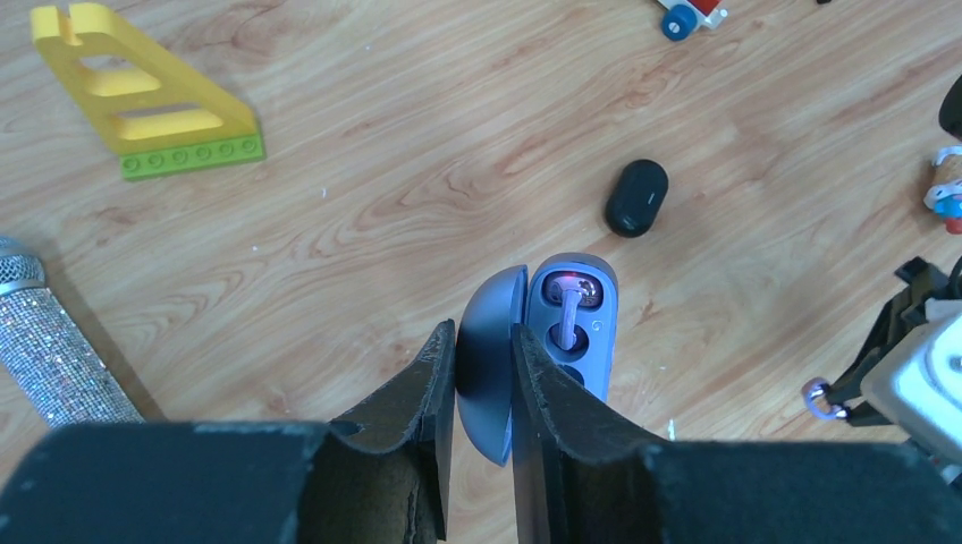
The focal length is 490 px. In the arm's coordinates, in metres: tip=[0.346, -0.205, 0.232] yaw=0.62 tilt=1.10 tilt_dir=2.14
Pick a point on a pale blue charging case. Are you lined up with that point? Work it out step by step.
Pale blue charging case: pixel (506, 305)
Spot straight below the gripper: (485, 333)
Error right in the picture ~ 0.004 m
Error up in the picture ~ 0.007 m
Picture right, in the arm's axes = (cos(yaw), sin(yaw)) = (cos(0.62), sin(0.62)) = (0.814, 0.581)
Picture up, in the arm's axes = (-sin(yaw), cos(yaw)) = (-0.581, 0.814)
Move = error right * picture right + error up * picture up = 0.004 * (0.814, 0.581) + 0.007 * (-0.581, 0.814) = (-0.001, 0.008) m
Goal = tip + move = (0.346, -0.205) + (-0.001, 0.008) = (0.345, -0.197) m
Distance to move = sqrt((-0.001)**2 + 0.008**2) = 0.008 m
Lined up (within 0.02 m)? 0.008 < 0.02, so yes
